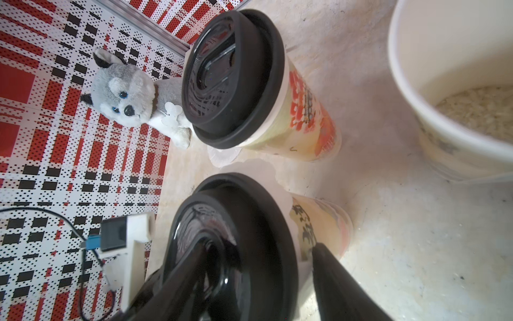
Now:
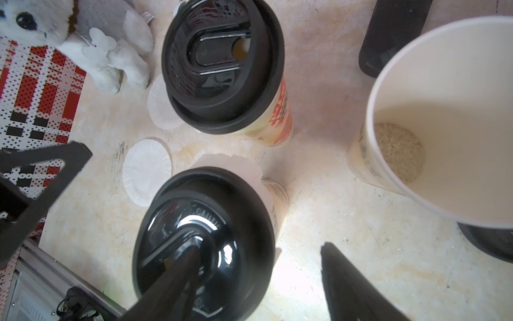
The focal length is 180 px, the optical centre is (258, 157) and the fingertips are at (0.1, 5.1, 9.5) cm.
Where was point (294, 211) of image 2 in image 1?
[363, 237]
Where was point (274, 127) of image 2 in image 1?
[303, 133]
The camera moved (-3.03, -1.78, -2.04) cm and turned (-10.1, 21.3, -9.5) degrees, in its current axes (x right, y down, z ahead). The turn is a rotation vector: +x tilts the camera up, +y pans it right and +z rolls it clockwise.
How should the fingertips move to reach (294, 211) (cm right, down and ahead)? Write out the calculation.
Same point in image 1: (363, 237)
Lens distortion: small
Corrected for the turn = (363, 237) rotated by (10.1, -21.3, 9.5) degrees = (274, 203)
Disparity in x = 274 - 294 = -20 px
Pixels from centre = 274 - 258 = 16 px
Depth = (focal length · move right - pixels from centre · move ahead) / disparity = (180 · (-3.03) - 16 · (-2.04)) / (-20) = (-545.4 - (-32.64)) / (-20) = -512.76 / (-20) = 25.6 cm
Right of the camera ≈ 5.1 cm
Down from the camera ≈ 7.1 cm
From the fingertips = (right, down, depth) - fingertips = (5.1, 7.1, 25.6) - (0.1, 5.1, 9.5) = (5.0, 2.0, 16.1) cm
Would closing now pinch that exact spot? no
